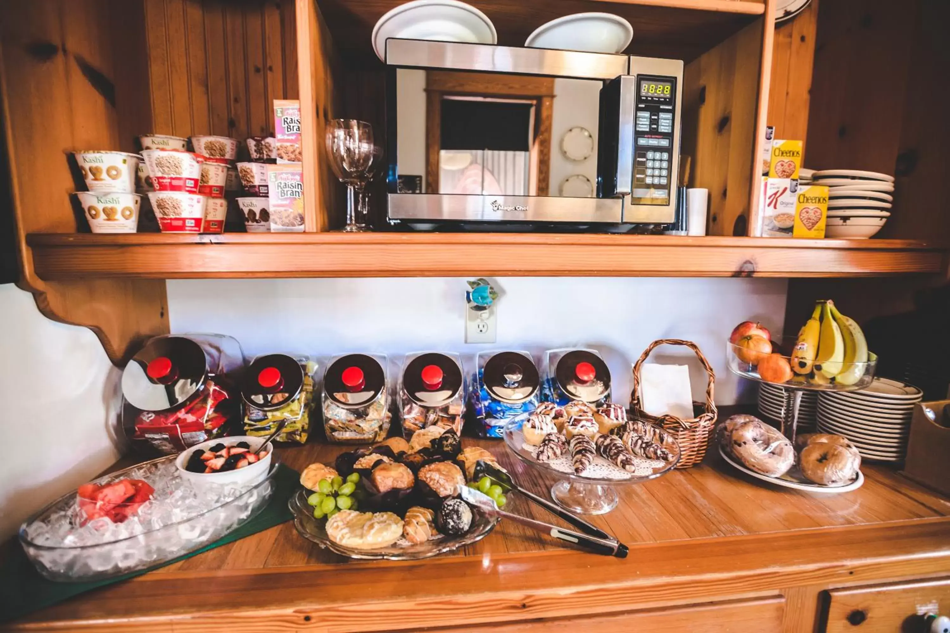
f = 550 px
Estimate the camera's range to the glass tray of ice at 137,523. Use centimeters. 81.0 cm or so.
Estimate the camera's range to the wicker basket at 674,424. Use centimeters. 107.2 cm or so.
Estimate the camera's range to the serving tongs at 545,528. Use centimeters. 85.0 cm or so.
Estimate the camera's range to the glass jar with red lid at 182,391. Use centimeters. 107.9 cm or so.
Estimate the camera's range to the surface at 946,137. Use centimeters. 107.9 cm or so.
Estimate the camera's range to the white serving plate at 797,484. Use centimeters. 100.8 cm or so.
